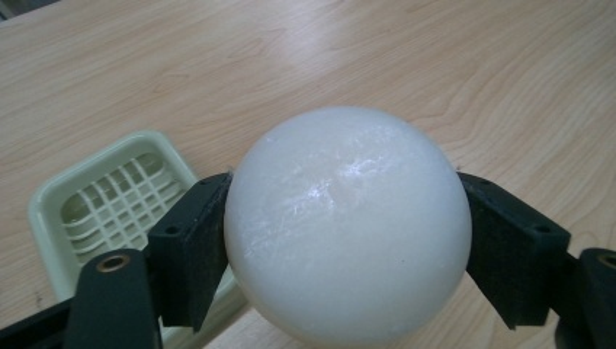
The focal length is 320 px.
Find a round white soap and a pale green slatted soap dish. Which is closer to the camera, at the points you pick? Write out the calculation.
Round white soap: pixel (347, 215), depth ≈ 6.9 cm
Pale green slatted soap dish: pixel (99, 205), depth ≈ 19.0 cm
Compare the depths: 6.9 < 19.0
Closer: round white soap
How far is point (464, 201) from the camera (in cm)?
7.6
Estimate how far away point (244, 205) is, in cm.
7.6
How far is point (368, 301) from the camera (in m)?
0.065
